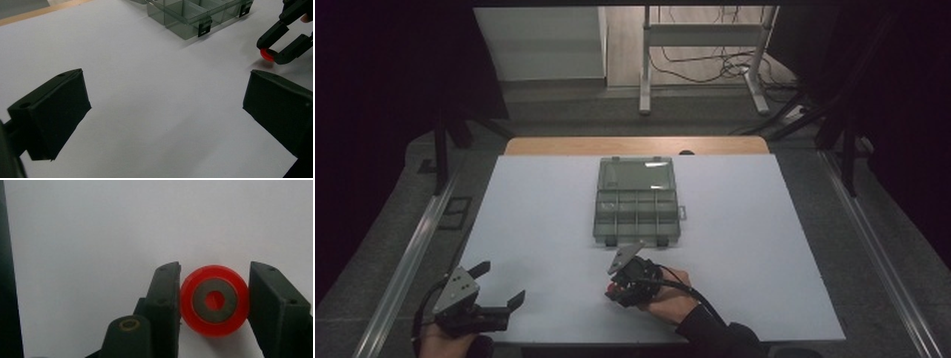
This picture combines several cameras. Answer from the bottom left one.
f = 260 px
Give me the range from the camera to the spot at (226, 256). 132 mm.
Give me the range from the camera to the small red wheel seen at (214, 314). 85 mm.
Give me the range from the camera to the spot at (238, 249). 132 mm.
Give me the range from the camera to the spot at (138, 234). 146 mm.
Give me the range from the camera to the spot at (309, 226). 129 mm.
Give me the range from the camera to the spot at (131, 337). 64 mm.
